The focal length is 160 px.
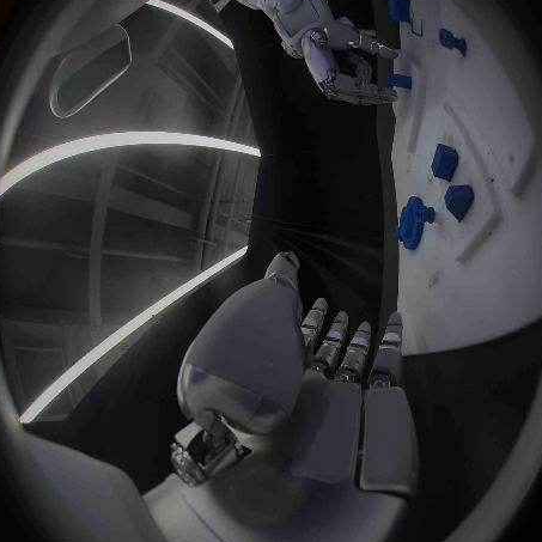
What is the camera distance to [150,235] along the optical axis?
1754mm

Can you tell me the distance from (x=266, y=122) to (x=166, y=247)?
5.859ft

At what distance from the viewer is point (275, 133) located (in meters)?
1.284

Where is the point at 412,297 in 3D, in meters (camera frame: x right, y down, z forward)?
(0.180, 0.027, 0.158)

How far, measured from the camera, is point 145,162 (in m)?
1.498

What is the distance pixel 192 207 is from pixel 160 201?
0.496 m

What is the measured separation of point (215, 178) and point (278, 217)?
1271 mm

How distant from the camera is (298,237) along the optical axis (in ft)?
3.968

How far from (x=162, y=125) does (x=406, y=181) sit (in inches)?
105.28

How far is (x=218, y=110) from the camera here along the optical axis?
2.210 meters

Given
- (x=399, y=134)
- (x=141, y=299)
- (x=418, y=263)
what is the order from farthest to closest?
1. (x=141, y=299)
2. (x=399, y=134)
3. (x=418, y=263)

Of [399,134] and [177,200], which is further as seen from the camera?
[177,200]

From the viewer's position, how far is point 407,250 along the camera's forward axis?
0.619ft

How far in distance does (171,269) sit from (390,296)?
2558mm

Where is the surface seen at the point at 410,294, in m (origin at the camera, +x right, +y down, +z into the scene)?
(0.182, 0.025, 0.163)

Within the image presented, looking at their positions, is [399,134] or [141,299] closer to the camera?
[399,134]

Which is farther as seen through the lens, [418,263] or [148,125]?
[148,125]

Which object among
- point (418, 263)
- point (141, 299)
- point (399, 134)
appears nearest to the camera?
point (418, 263)

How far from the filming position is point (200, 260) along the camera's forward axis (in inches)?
83.60

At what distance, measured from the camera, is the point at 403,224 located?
0.170 m

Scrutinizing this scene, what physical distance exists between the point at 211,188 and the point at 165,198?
0.644m

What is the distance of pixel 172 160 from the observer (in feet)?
5.873

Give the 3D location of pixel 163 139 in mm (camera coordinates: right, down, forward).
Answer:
(-1018, -987, 1138)
